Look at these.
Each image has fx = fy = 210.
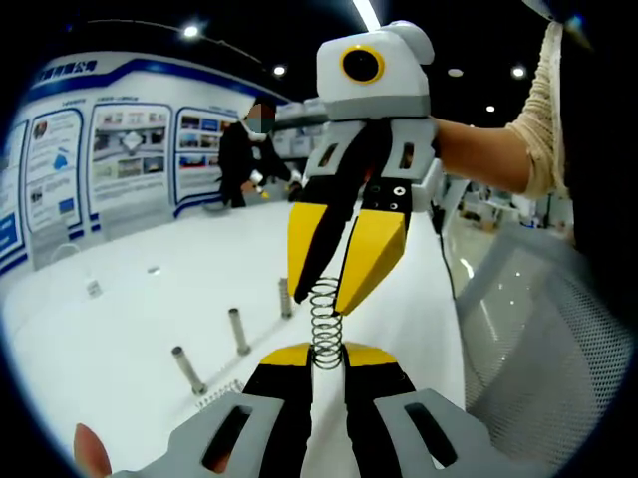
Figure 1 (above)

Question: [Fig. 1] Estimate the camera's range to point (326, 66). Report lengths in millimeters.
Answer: 101 mm.

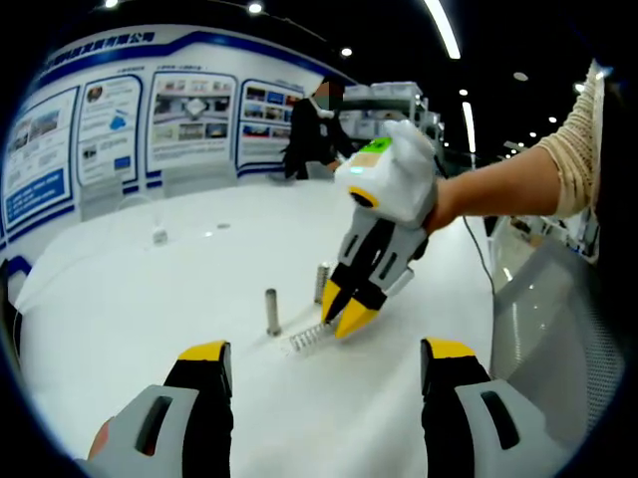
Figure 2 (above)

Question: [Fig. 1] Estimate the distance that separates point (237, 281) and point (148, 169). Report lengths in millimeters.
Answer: 2074 mm.

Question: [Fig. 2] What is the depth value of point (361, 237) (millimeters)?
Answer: 211 mm.

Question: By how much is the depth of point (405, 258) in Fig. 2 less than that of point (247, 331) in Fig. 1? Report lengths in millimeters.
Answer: 69 mm.

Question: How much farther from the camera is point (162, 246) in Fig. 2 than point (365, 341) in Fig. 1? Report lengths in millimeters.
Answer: 135 mm.

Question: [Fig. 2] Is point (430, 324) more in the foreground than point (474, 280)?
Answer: Yes.

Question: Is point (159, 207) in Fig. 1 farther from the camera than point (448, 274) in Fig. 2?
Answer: Yes.

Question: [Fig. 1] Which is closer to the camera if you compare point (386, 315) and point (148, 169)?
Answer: Point (386, 315).

